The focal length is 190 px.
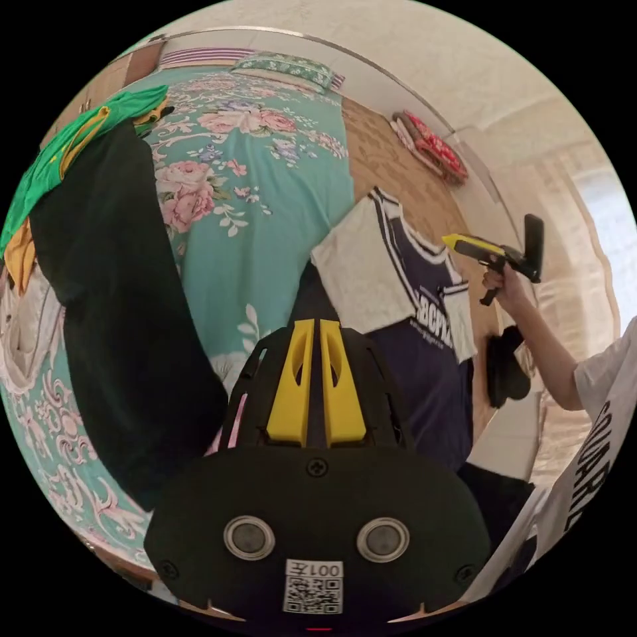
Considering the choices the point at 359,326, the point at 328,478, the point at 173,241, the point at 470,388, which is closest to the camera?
the point at 328,478

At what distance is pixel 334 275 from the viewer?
250 mm

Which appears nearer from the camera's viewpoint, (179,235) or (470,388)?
(179,235)

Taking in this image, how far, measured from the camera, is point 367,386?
7.9 centimetres

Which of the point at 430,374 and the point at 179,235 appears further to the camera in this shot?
the point at 430,374

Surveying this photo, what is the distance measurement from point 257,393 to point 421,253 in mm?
466

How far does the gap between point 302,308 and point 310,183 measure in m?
0.240

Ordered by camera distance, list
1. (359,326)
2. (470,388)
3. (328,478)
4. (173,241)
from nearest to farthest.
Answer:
1. (328,478)
2. (173,241)
3. (359,326)
4. (470,388)

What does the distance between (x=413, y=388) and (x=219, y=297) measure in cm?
31.9

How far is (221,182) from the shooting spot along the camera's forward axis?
197 mm

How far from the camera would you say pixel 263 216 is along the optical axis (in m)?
0.223

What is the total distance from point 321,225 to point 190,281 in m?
0.204

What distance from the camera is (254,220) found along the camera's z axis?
21.4cm

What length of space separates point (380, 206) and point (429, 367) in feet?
1.137

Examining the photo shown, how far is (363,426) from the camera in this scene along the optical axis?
64 mm

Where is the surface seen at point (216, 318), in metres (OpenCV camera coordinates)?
(-0.108, -0.007, 0.176)

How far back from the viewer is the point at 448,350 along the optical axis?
1.223 feet

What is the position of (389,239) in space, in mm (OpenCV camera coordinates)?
(137, -170, 336)

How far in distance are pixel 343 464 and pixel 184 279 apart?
0.692ft

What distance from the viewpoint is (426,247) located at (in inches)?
16.54

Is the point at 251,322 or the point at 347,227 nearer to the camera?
the point at 251,322

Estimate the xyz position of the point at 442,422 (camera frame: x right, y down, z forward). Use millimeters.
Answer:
(253, 203, 310)

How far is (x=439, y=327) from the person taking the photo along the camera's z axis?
0.368 meters
